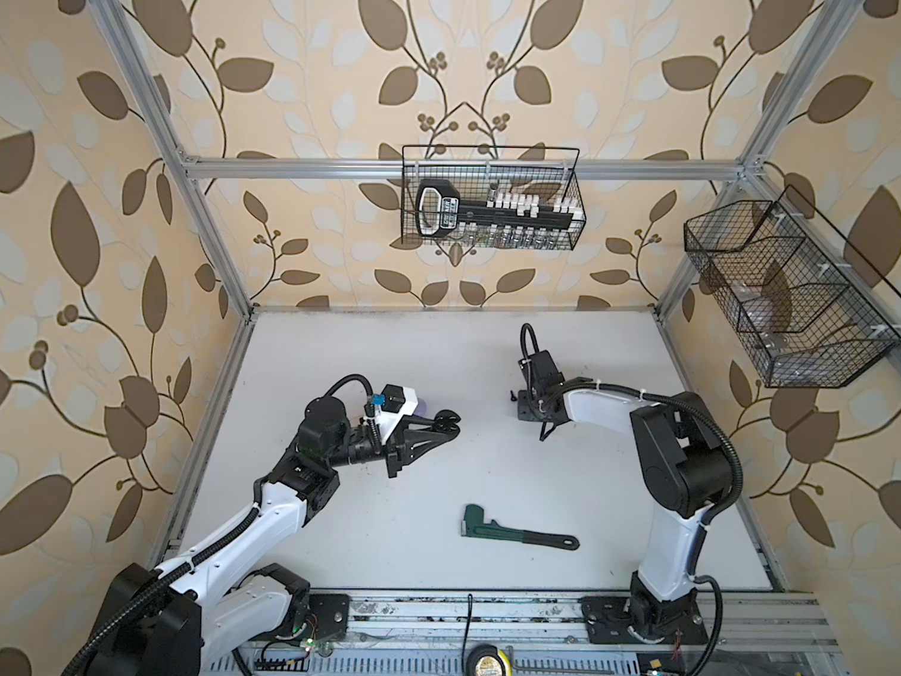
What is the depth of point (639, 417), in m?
0.54
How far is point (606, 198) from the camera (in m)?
1.00
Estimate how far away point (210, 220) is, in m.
1.03
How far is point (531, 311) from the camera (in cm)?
122.3
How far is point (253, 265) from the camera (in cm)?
115.4
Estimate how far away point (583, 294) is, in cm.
123.0
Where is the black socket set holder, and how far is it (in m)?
(442, 209), 0.847 m
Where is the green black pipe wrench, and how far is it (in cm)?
(474, 523), 84.7 cm
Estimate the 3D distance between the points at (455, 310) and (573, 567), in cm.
70.7
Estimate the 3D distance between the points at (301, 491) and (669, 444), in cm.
46.8
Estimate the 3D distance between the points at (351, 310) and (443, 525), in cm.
64.8
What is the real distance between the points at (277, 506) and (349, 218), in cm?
70.7
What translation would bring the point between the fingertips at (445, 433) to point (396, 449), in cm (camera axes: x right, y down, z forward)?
-7.4, 1.3, -6.3
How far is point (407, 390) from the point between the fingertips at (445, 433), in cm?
12.2
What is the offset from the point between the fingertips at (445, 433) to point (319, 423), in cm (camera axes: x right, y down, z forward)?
-17.6, -3.3, -11.1
